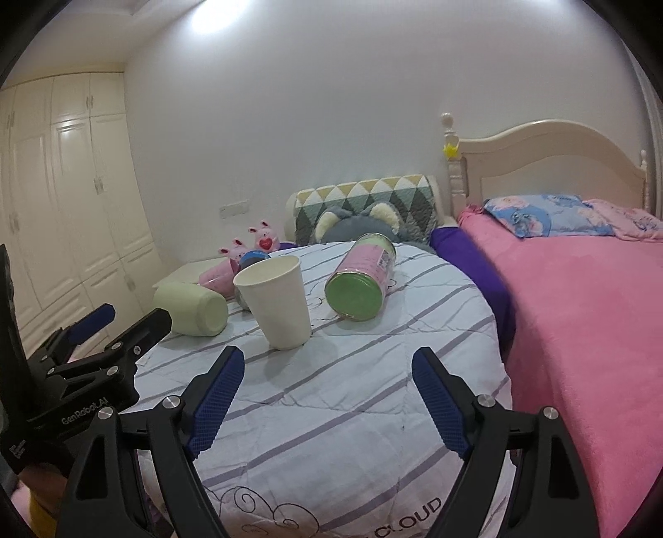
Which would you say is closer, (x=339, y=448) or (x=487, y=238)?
(x=339, y=448)

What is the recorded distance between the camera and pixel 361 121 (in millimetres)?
1085

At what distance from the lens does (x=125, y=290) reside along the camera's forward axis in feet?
5.03

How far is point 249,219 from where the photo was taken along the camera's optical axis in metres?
1.51

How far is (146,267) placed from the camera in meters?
1.76

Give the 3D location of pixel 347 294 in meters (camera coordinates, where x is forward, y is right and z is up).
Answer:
(0.282, 0.023, -0.012)

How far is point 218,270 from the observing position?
0.41 metres

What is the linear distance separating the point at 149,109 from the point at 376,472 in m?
2.32

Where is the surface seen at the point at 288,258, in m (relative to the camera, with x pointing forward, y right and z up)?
(0.281, -0.043, 0.028)

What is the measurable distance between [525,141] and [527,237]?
0.62 m

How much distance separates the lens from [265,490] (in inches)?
4.97

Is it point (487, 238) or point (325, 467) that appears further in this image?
point (487, 238)

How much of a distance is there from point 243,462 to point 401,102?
1.39 m

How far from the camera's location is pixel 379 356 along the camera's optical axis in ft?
0.75

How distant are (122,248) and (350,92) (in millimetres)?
1917

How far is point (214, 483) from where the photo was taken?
0.13 meters

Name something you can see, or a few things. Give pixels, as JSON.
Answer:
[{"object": "pink bed", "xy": [589, 315]}]

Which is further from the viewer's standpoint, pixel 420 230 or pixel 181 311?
pixel 420 230
